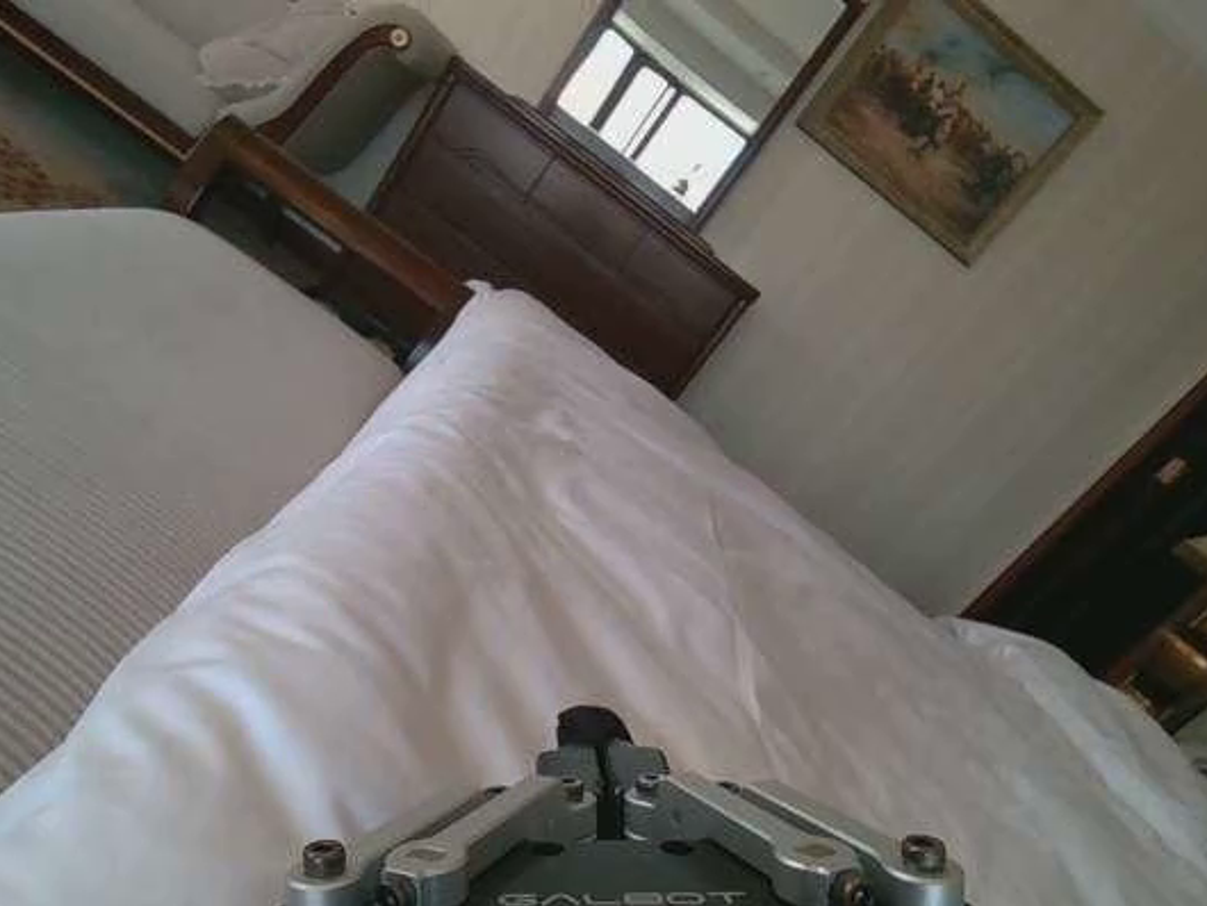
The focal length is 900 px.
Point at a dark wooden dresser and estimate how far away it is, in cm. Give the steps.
Pixel: (488, 187)
Edge pixels: (413, 134), (712, 347)
Span in pixels = sqrt((712 - 413)^2 + (347 - 134)^2) = 367 px
True span: about 111.8 cm
Distance from the camera = focal length * true span / span in pixels = 900 * 111.8 / 367 = 274.2 cm
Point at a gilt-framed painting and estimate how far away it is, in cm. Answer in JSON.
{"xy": [939, 108], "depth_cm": 297.4}
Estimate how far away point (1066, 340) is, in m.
3.232
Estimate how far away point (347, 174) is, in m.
3.115
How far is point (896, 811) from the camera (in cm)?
64.2
